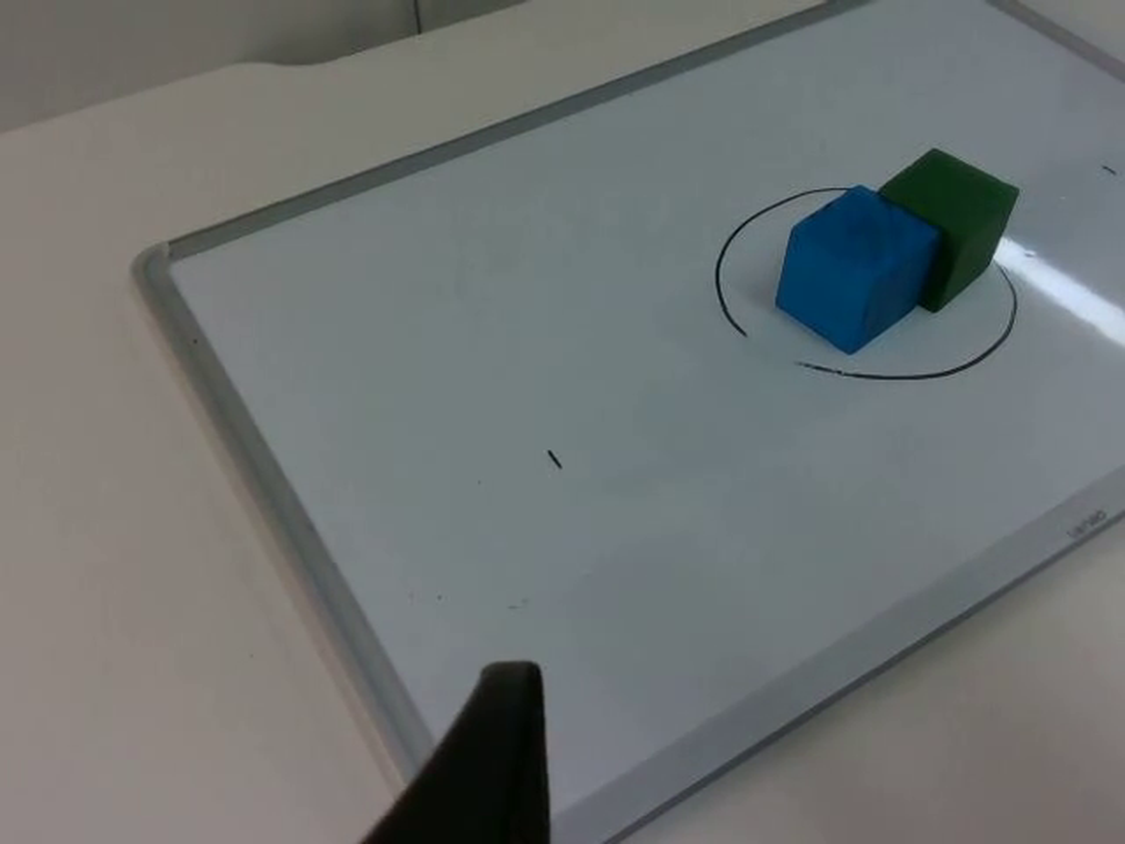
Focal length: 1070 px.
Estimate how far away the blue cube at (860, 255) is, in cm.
49.5
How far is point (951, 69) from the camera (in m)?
0.681
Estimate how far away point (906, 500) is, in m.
0.468
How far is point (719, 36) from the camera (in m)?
0.717
